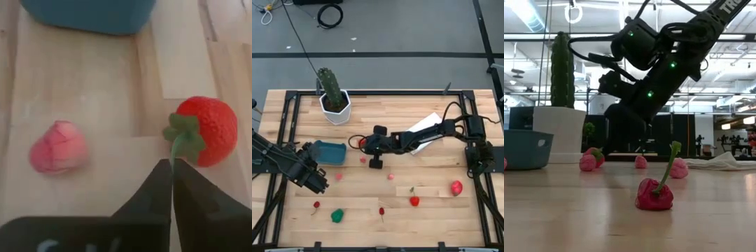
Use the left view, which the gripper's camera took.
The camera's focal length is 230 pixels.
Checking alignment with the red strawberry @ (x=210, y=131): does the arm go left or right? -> Right
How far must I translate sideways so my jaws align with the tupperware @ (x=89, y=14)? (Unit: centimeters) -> 4.7cm left
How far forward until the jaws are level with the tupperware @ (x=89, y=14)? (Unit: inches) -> 2.1in
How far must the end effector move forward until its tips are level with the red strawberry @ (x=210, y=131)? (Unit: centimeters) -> 1.5cm
